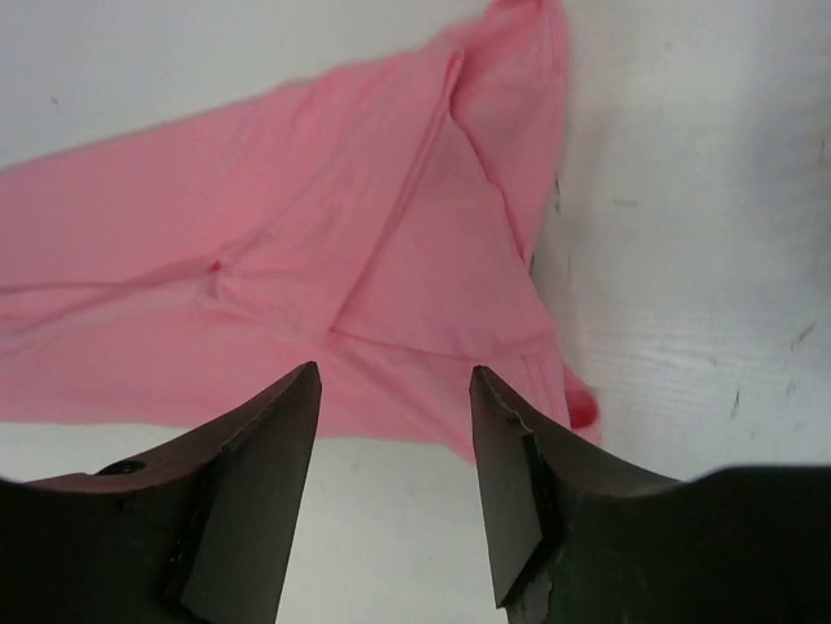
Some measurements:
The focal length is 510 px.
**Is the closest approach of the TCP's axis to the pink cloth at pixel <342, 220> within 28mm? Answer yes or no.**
No.

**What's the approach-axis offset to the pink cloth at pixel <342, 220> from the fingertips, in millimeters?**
Roughly 137mm.

